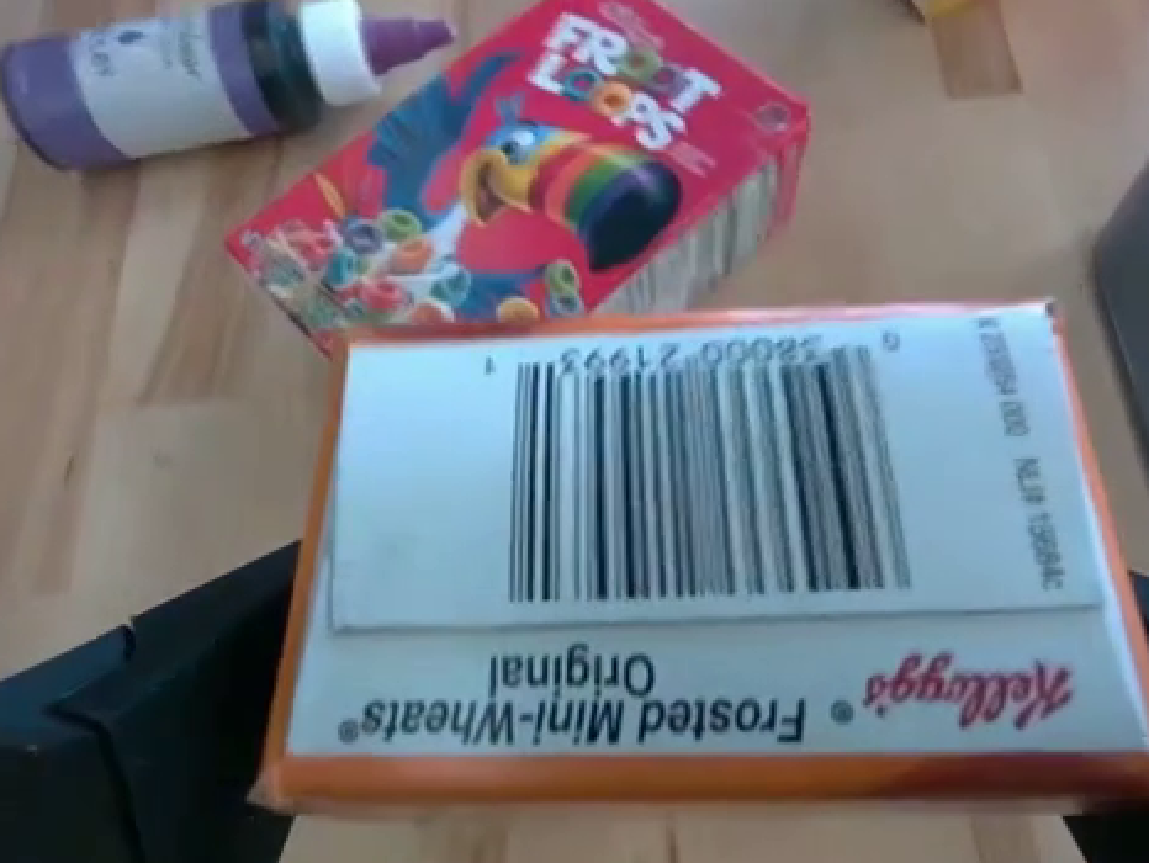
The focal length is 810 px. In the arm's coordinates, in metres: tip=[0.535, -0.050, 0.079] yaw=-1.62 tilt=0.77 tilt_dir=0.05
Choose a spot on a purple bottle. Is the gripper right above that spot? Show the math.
Purple bottle: at (191, 75)
Where the gripper would land: (681, 565)
Offset right in the picture ≈ -0.124 m
Offset up in the picture ≈ 0.143 m
Picture right, in the arm's axes = (cos(yaw), sin(yaw)) = (cos(-1.62), sin(-1.62)) = (-0.049, -0.999)
Picture up, in the arm's axes = (-sin(yaw), cos(yaw)) = (0.999, -0.049)
Move = offset right × picture right + offset up × picture up = -0.124 × (-0.049, -0.999) + 0.143 × (0.999, -0.049) = (0.149, 0.117) m
New position = tip + move = (0.535, -0.050) + (0.149, 0.117) = (0.684, 0.067) m
Length of the move = √(0.149² + 0.117²) = 0.189 m
Lined up (within 0.02 m)? 0.189 ≥ 0.02, so no
